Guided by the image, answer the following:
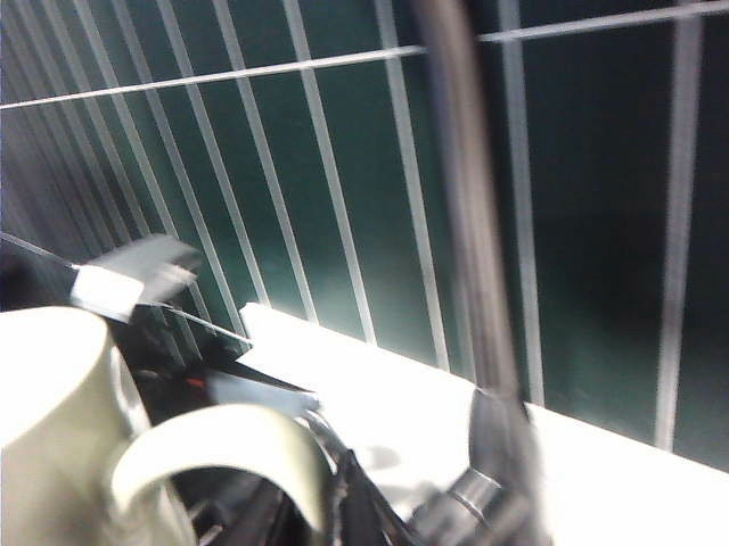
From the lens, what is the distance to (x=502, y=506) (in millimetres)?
276

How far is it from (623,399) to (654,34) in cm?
20.0

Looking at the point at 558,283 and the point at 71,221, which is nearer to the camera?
the point at 558,283

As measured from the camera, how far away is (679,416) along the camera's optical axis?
0.292 m

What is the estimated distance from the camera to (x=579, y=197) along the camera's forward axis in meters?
0.271

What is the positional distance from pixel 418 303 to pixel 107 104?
422 mm

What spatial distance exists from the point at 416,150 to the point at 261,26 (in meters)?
0.151

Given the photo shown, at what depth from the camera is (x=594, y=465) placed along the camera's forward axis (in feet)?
1.108

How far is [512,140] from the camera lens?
0.930ft

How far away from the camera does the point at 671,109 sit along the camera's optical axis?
22.8 cm

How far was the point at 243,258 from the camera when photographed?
518 mm

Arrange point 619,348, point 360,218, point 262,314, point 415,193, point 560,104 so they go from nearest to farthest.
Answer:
point 560,104 < point 619,348 < point 415,193 < point 360,218 < point 262,314

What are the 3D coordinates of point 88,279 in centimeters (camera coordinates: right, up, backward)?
(-13.6, -0.4, -25.0)

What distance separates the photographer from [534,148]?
0.902 feet

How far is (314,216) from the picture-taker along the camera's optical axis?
41.4cm

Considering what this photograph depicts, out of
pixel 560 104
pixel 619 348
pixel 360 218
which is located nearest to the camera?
pixel 560 104

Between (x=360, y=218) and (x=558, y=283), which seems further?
(x=360, y=218)

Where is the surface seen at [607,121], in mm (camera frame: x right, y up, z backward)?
(112, 71, -247)

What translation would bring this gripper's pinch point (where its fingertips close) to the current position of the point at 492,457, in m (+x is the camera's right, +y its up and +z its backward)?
(0.074, -0.062, -0.181)

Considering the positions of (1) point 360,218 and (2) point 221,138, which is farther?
(2) point 221,138

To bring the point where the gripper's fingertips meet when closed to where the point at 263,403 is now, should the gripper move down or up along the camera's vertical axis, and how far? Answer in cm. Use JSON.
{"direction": "down", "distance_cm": 4.1}

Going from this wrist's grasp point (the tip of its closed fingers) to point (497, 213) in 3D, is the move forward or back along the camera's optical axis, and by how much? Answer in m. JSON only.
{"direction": "forward", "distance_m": 0.129}

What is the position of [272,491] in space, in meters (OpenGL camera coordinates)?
(-0.016, -0.036, -0.085)

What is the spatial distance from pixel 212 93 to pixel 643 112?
335 mm

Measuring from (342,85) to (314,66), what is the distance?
0.028m

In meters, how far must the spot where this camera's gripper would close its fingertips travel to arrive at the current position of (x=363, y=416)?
0.378

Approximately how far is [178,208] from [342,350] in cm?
24.8
